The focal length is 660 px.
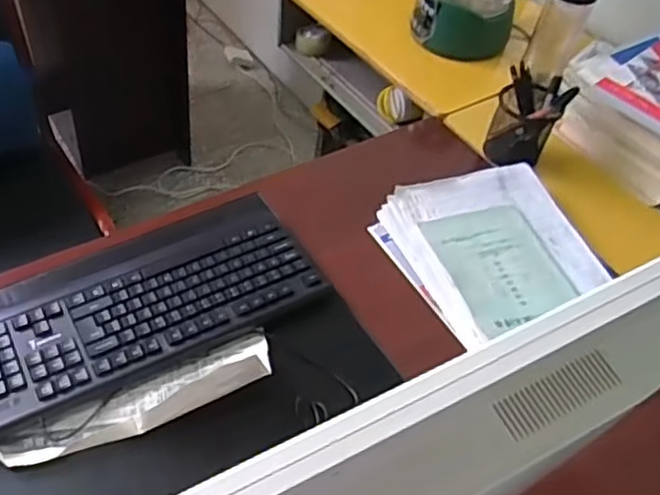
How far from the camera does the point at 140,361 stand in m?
0.711

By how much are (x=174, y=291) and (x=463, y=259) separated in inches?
14.32

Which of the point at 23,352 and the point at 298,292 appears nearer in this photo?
the point at 23,352

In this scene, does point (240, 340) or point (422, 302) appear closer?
point (240, 340)

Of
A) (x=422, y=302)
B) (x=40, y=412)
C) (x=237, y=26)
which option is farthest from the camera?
(x=237, y=26)

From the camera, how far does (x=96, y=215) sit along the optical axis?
1.296 meters

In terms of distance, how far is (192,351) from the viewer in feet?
2.437

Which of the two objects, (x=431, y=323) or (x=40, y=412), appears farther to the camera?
(x=431, y=323)

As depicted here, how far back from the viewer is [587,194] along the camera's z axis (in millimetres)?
1102

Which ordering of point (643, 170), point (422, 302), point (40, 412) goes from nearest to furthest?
point (40, 412), point (422, 302), point (643, 170)

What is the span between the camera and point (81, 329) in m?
0.724

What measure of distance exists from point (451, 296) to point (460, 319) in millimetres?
32

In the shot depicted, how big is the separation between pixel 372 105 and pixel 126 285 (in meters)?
0.780

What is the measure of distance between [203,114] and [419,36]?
119.3cm

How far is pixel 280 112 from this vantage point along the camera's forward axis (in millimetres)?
2267

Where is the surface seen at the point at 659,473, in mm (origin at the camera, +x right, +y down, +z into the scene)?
(365, 254, 807)

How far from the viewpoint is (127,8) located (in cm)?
160.3

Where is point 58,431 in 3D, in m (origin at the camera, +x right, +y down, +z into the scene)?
(-0.284, 0.193, 0.664)

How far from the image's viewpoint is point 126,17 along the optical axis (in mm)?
1619

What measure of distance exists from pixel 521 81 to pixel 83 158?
1.313m

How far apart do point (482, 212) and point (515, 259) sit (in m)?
0.087

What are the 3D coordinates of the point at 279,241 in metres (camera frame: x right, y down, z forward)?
(-0.066, -0.007, 0.843)

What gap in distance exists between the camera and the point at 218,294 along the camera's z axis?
0.782 meters
